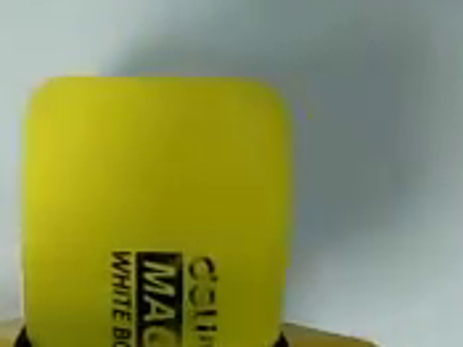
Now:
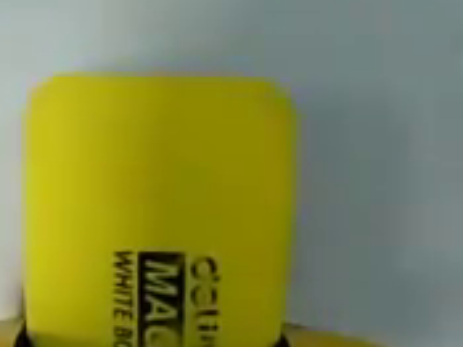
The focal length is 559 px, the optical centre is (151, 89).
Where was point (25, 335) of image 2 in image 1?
on the gripper
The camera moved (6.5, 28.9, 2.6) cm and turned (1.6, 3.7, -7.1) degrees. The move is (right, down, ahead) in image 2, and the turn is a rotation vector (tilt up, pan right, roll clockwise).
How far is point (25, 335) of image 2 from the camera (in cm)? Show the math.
Match in image 1: it moves with the camera, so can't triangulate
Depth by eye ≈ 9.0 cm
